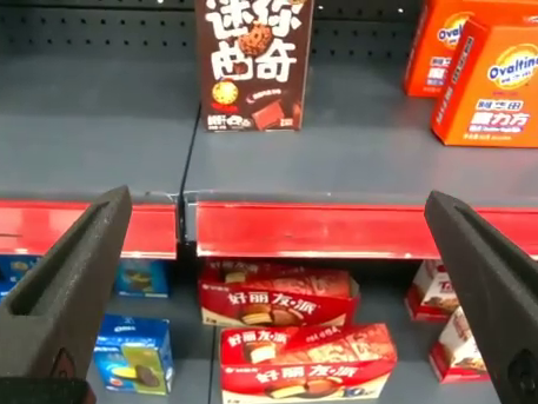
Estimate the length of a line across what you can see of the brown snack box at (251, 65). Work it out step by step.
Actual size ≈ 7.9 cm
Opposite edges: (201, 65), (306, 65)
Size in the image = 306 - 201 = 105 px
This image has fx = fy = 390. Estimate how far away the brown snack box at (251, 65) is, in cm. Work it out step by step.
Distance = focal length × actual size / size in the image = 390 × 7.9 / 105 = 29.3 cm
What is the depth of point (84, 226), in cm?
10.3
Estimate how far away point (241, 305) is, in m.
0.578
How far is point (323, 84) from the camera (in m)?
0.408
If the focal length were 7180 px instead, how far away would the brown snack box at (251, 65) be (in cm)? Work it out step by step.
Distance = focal length × actual size / size in the image = 7180 × 7.9 / 105 = 540.2 cm
